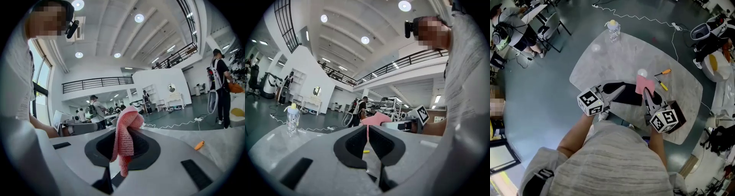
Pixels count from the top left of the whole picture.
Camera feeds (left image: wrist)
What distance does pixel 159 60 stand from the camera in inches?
245.82

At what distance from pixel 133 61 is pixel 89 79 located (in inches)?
216.37

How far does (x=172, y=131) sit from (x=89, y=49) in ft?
20.366

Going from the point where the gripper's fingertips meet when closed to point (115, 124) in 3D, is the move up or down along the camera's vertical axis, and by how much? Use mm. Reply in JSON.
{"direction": "down", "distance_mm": 687}

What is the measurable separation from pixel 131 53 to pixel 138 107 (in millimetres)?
5802

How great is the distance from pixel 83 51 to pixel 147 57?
7045 mm

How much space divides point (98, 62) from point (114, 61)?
1.554 m

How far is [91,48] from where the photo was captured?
3.480 metres

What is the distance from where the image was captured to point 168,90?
3048 millimetres

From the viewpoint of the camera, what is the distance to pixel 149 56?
5955mm

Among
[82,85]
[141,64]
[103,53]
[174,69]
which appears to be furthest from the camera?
[141,64]

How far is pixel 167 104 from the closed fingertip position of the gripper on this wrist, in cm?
406.4

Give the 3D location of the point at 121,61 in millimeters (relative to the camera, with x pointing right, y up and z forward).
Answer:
(-325, 4002, 5646)

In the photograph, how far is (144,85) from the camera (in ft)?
15.054

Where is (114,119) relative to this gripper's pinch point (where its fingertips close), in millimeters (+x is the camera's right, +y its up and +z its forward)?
(-270, -537, 1382)

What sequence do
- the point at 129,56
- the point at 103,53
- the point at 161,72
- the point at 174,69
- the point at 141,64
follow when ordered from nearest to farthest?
the point at 174,69, the point at 161,72, the point at 103,53, the point at 129,56, the point at 141,64

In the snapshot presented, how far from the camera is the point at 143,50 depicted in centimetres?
504.7

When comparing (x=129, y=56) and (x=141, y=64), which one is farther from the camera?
(x=141, y=64)

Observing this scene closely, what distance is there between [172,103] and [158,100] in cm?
96.1

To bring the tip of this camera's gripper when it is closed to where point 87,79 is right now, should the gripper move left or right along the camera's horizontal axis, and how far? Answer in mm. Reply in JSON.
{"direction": "left", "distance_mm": 2880}

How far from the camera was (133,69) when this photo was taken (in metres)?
6.875

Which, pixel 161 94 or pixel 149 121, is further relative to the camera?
pixel 161 94

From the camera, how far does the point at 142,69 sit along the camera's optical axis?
708.3 centimetres

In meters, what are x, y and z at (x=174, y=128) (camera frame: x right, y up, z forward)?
(1.479, -0.903, 1.256)

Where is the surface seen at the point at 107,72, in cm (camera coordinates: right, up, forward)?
(-150.0, 229.9, 480.2)

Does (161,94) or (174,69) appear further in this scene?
(161,94)

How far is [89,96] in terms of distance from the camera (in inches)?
159.39
